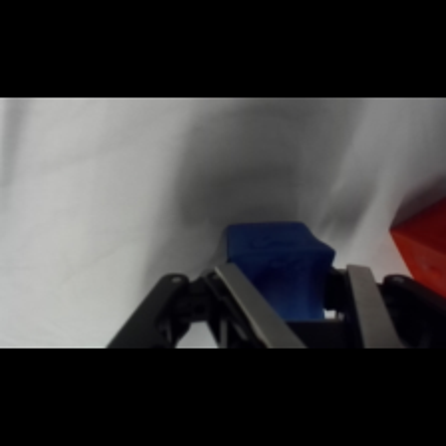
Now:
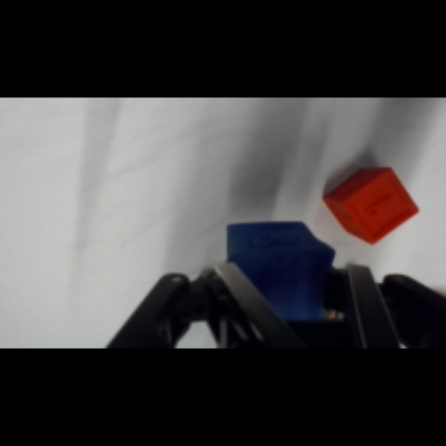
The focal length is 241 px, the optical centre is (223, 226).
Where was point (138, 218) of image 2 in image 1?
[92, 237]
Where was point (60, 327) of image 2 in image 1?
out of view
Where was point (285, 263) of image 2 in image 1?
moved
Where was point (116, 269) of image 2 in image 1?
[55, 312]
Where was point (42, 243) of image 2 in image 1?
out of view
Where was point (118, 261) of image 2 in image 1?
[59, 300]
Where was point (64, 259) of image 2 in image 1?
out of view
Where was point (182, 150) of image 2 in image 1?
[172, 131]
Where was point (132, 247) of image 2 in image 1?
[82, 281]
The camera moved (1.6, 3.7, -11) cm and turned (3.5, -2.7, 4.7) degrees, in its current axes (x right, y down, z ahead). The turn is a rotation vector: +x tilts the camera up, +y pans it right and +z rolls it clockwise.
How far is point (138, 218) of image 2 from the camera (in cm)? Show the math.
Same point in image 1: (92, 237)
Lens distortion: small
With the camera's turn undone = (92, 237) rotated by (-3.5, 2.7, -4.7) degrees = (108, 261)
Shift in y = 261 - 218 = 43 px
Pixels from centre = 261 - 226 = 35 px
Depth = (focal length * move down - pixels from centre * move ahead) / shift = (241 * 3.7 - 35 * (-11)) / 43 = (891.7 - (-385)) / 43 = 1276.7 / 43 = 29.7 cm
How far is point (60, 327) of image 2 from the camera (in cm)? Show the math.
Same point in image 1: out of view, so can't triangulate
Depth ≈ 32.3 cm
